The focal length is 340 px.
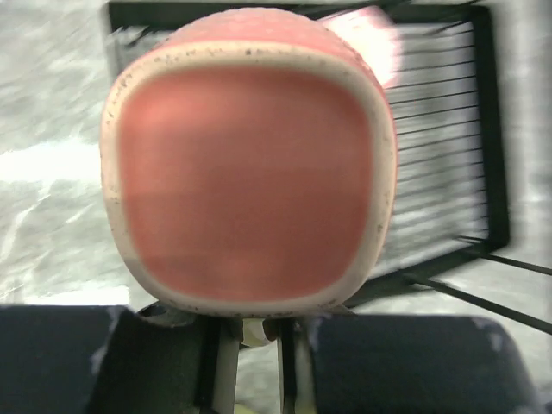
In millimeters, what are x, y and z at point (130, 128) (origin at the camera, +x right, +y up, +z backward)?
(-28, 16, -65)

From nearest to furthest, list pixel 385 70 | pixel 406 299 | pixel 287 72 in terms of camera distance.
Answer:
pixel 287 72 < pixel 385 70 < pixel 406 299

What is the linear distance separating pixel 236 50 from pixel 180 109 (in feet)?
0.049

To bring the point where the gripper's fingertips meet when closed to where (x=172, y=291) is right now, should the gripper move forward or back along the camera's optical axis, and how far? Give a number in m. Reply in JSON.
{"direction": "back", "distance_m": 0.076}

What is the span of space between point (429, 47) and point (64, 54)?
0.393 m

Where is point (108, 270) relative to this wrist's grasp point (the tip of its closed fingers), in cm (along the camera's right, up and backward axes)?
(-14.8, -3.9, -16.1)

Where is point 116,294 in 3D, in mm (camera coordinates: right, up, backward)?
(-149, -80, -314)

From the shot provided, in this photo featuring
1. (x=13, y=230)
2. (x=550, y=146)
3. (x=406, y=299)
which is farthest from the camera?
(x=550, y=146)

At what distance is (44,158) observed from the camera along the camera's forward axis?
0.938ft

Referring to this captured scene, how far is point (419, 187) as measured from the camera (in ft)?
1.395

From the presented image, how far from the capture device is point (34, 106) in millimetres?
281

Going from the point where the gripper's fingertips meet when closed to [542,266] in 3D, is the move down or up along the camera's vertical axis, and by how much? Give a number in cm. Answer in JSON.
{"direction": "down", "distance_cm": 7.3}

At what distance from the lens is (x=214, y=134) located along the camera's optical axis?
6.5 centimetres

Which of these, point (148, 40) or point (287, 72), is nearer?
point (287, 72)

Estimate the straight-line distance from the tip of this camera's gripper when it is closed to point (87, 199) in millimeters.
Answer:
222

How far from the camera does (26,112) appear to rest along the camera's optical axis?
0.915ft

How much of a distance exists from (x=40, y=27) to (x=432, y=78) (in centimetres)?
41.5

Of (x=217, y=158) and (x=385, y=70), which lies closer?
(x=217, y=158)

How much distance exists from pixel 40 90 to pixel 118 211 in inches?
11.29

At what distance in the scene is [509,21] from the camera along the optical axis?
0.462 m

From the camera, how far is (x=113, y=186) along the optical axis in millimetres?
68

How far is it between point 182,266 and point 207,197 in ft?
0.053

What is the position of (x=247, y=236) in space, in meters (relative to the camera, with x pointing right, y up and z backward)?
(-0.006, -0.006, -0.069)

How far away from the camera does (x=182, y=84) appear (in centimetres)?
6.3

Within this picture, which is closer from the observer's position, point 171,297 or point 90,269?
point 171,297

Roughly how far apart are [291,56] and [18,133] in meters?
0.309

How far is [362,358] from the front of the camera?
3.2cm
